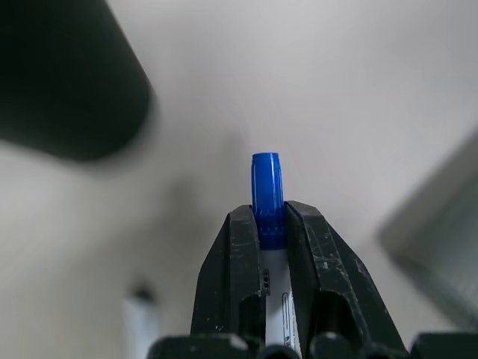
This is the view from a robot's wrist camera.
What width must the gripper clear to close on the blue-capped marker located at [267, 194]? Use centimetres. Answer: Around 1.0 centimeters.
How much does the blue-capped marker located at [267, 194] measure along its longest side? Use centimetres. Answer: Around 3.4 centimeters.
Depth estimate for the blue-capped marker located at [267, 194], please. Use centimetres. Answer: Around 10.0 centimeters.
